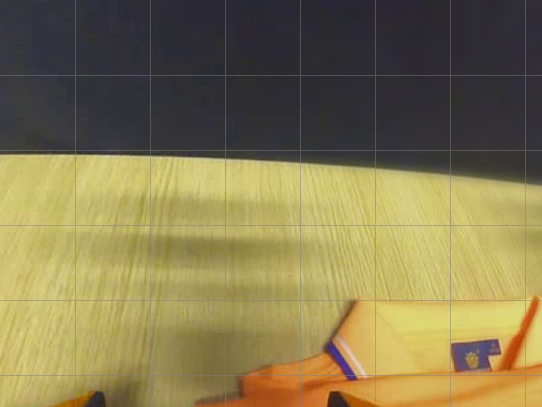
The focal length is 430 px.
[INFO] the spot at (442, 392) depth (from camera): 8 inches
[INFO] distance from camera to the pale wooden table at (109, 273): 11 inches
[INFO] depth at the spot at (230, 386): 8 inches
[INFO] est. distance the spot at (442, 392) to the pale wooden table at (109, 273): 9 inches
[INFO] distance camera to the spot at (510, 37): 11 inches
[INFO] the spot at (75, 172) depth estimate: 13 inches
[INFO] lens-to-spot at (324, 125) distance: 14 inches
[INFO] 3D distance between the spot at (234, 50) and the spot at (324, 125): 4 inches
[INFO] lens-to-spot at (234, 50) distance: 11 inches
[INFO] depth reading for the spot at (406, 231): 13 inches
